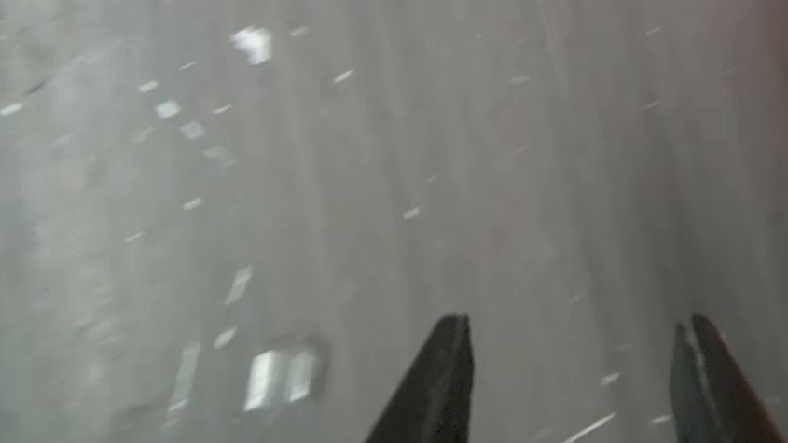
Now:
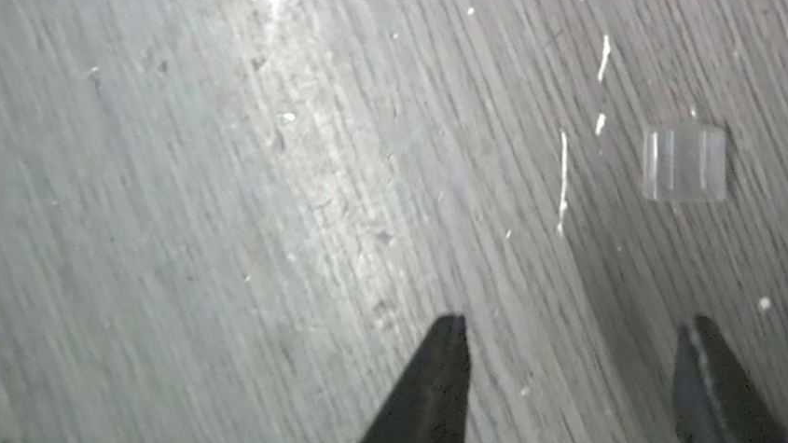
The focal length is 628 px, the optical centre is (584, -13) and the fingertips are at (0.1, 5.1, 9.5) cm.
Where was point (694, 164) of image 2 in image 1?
[285, 382]
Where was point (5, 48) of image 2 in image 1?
out of view
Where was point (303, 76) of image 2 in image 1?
out of view
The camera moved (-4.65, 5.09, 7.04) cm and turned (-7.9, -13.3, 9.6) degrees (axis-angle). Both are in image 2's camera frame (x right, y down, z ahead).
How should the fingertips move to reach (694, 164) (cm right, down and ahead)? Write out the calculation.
Same point in image 1: (285, 382)
Lens distortion: small
With the camera's turn undone = (285, 382) rotated by (7.9, 13.3, -9.6) degrees = (515, 276)
Shift in x = 515 - 694 = -179 px
Pixels from centre = 515 - 584 = -69 px
Depth = (focal length · move right - pixels from centre · move ahead) / shift = (628 · (-4.65) - (-69) · 7.04) / (-179) = (-2920.2 - (-485.76)) / (-179) = -2434.44 / (-179) = 13.6 cm
Right of the camera ≈ 2.4 cm
Down from the camera ≈ 3.6 cm
Offset = (right, down, depth) - fingertips = (2.4, 3.6, 13.6) - (0.1, 5.1, 9.5) = (2.3, -1.5, 4.1) cm
Between the fingers? no
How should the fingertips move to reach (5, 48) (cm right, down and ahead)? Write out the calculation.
Same point in image 1: out of view, so can't triangulate
Depth ≈ 13.8 cm
Right of the camera = (x - centre x) · depth / focal length = (5 - 584) · 13.8 / 628 = -12.7 cm
Down from the camera = (y - centre y) · depth / focal length = (48 - (-13)) · 13.8 / 628 = 1.3 cm
Offset = (right, down, depth) - fingertips = (-12.7, 1.3, 13.8) - (0.1, 5.1, 9.5) = (-12.8, -3.8, 4.3) cm
Between the fingers? no
